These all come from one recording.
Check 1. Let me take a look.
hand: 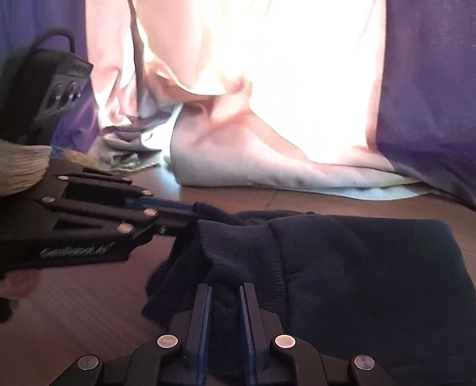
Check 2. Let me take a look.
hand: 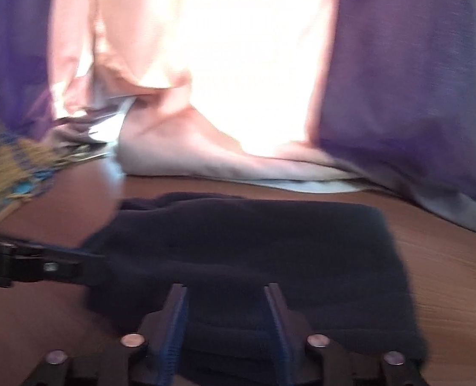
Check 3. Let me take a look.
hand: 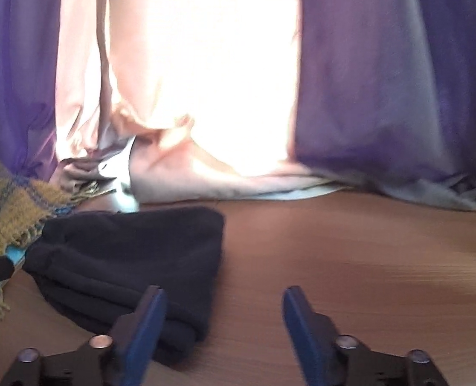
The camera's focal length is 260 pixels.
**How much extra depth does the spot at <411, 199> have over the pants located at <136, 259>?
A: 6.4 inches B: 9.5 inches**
A

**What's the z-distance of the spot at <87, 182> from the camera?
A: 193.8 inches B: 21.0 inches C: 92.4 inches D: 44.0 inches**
B

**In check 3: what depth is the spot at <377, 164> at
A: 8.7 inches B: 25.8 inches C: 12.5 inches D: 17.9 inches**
D

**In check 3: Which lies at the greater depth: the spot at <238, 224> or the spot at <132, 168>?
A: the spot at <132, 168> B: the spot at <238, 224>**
A

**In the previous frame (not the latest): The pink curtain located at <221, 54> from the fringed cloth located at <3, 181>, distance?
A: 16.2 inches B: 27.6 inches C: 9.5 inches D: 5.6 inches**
A

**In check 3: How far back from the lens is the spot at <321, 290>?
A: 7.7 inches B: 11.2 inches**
B

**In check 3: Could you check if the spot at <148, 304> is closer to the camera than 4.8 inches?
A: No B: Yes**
B

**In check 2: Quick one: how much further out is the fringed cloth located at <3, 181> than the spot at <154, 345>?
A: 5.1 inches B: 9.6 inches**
B

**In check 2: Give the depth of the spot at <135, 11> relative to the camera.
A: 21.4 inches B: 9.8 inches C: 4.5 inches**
B

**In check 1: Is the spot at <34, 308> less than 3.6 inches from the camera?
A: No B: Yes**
A

